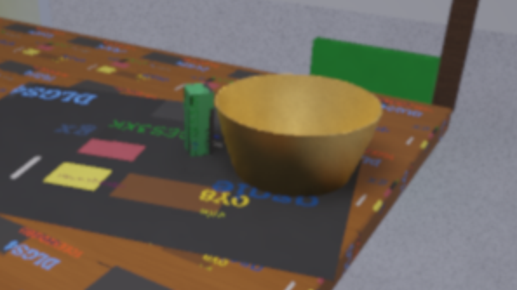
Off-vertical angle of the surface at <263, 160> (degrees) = 17
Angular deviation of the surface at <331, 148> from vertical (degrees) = 14
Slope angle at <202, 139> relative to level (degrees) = 90
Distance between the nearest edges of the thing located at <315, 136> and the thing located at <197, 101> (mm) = 6
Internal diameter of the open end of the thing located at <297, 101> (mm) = 149
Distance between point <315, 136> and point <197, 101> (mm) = 141
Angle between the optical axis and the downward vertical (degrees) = 65
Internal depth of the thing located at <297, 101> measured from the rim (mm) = 65
